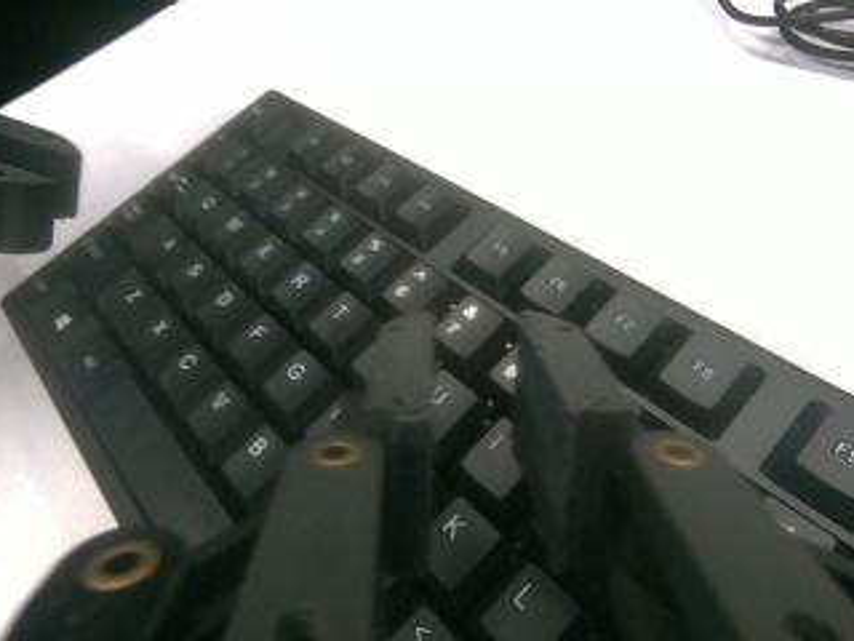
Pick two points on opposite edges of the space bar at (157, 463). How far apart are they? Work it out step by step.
True size ≈ 1.6 cm
Opposite edges: (125, 486), (180, 448)
Size in pixels = √((180 − 125)² + (486 − 448)²) = 67 px
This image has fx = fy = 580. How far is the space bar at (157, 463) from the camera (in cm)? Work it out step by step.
Depth = focal length × true size / size in pixels = 580 × 1.6 / 67 = 13.9 cm
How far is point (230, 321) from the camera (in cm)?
16.2
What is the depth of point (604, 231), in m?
0.176
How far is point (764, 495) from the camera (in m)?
0.108
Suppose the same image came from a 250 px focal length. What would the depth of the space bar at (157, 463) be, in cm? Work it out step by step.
Depth = focal length × true size / size in pixels = 250 × 1.6 / 67 = 6.0 cm
